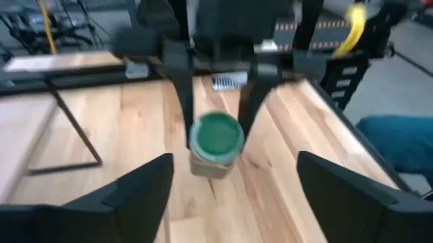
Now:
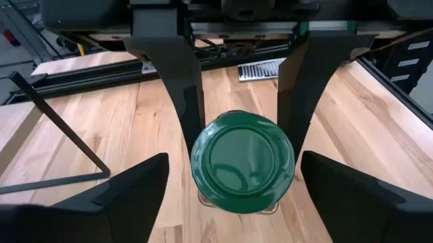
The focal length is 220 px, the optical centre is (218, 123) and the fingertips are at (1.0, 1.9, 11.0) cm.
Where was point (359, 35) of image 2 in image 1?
[283, 77]
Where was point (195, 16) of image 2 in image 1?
[197, 55]
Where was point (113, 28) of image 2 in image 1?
[148, 55]
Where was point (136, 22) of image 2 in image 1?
[165, 57]
